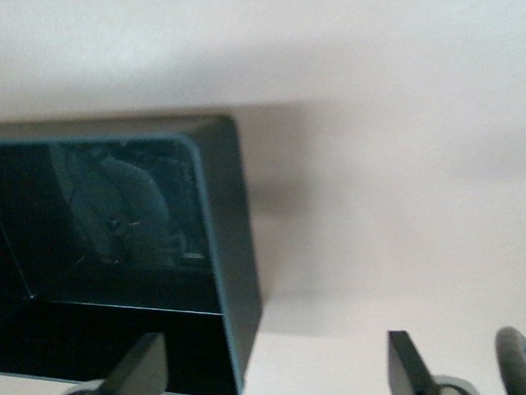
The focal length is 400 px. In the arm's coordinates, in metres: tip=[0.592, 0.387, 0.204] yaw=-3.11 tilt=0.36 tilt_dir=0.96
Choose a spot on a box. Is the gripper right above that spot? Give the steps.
Box: pixel (112, 238)
Going straight down, the gripper lands at: (340, 170)
Offset right in the picture: about -0.229 m
Offset up in the picture: about -0.080 m
Picture right, in the arm's axes = (cos(yaw), sin(yaw)) = (cos(-3.11), sin(-3.11)) = (-1.000, -0.032)
Picture up, in the arm's axes = (-sin(yaw), cos(yaw)) = (0.032, -1.000)
Move = offset right * picture right + offset up * picture up = -0.229 * (-1.000, -0.032) + (-0.080) * (0.032, -1.000) = (0.226, 0.087) m
Target = tip + move = (0.592, 0.387) + (0.226, 0.087) = (0.818, 0.474) m
Distance to move = sqrt(0.226^2 + 0.087^2) = 0.242 m
Lined up (within 0.02 m)? 0.242 >= 0.02, so no
